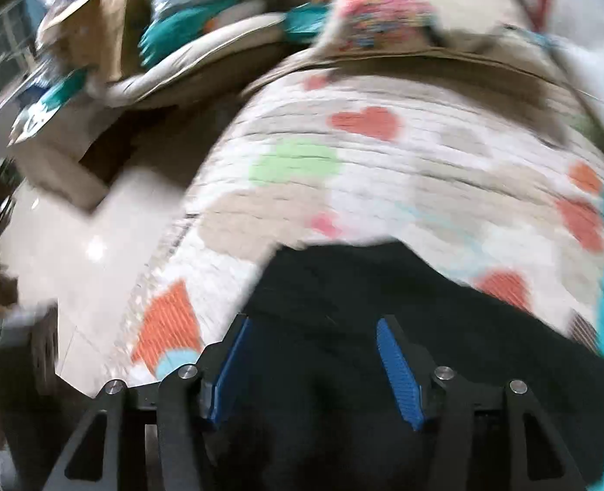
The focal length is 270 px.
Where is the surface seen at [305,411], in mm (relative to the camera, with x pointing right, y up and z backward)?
(1, -116, -162)

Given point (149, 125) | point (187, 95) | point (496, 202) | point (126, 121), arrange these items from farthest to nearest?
point (149, 125), point (126, 121), point (187, 95), point (496, 202)

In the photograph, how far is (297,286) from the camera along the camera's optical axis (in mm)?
218

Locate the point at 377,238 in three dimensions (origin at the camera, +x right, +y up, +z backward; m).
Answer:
(0.070, 0.007, -0.241)

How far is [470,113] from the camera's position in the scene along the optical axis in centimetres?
30.0

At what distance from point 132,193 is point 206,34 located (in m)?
0.662

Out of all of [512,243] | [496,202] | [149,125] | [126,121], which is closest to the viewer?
[512,243]

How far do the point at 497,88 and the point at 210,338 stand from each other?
1.750 feet

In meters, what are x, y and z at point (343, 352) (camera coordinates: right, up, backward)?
(0.030, -0.079, -0.185)

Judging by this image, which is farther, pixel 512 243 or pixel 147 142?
pixel 147 142

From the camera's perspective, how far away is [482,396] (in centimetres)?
5.9

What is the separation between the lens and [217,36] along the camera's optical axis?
380mm

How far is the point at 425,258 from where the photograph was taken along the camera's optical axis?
0.228m

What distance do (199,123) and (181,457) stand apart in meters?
1.199

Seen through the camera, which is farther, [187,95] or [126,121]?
[126,121]

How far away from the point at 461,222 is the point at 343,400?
203 millimetres

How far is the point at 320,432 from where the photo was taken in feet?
0.500

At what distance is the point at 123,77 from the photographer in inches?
19.03

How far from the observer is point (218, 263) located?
0.247m

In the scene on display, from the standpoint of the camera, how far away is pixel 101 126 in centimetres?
77.3

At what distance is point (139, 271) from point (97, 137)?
629 mm

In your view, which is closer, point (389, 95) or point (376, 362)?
point (376, 362)

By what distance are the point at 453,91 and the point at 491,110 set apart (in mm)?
67
